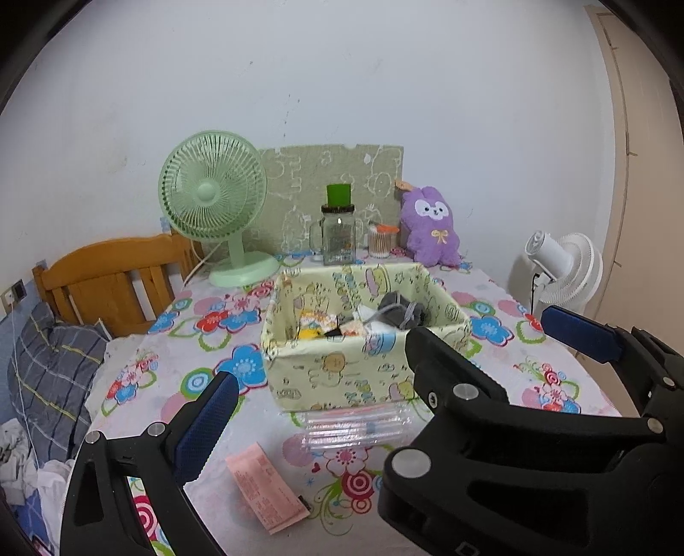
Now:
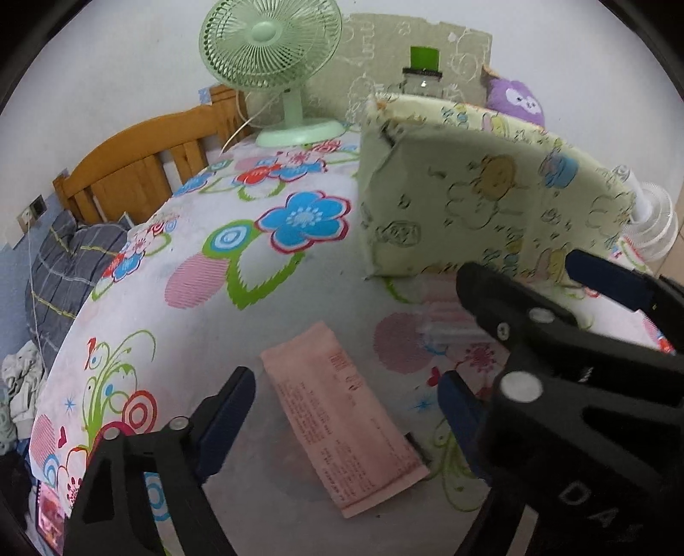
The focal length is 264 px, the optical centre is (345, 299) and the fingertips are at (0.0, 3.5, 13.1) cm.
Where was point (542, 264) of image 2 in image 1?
[393, 392]
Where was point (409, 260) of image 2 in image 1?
[300, 404]
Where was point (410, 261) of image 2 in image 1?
[300, 404]
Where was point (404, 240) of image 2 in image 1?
[292, 396]
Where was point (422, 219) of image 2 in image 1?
[298, 387]
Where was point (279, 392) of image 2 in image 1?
[235, 477]
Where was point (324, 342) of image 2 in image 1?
[256, 453]
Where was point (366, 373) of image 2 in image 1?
[277, 467]
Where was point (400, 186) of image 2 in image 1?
[281, 375]
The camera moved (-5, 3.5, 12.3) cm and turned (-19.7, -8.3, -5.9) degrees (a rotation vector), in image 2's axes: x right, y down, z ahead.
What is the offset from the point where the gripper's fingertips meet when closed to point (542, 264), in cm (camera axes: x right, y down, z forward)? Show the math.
Same point in image 1: (393, 392)
Lens distortion: too large to triangulate
Estimated depth ≈ 13.9 cm
Right of the camera ≈ 13.2 cm
Down from the camera ≈ -2.3 cm
From the fingertips = (right, down, depth) − fingertips = (13.2, -2.3, 13.9) − (0.0, 3.5, 13.1) = (13.2, -5.8, 0.8) cm
Between the fingers? no
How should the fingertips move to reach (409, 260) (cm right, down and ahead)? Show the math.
Same point in image 1: (300, 404)
Lens distortion: too large to triangulate
Estimated depth ≈ 14.9 cm
Right of the camera ≈ 3.8 cm
Down from the camera ≈ -2.2 cm
From the fingertips = (right, down, depth) − fingertips = (3.8, -2.2, 14.9) − (0.0, 3.5, 13.1) = (3.8, -5.7, 1.8) cm
Between the fingers? no
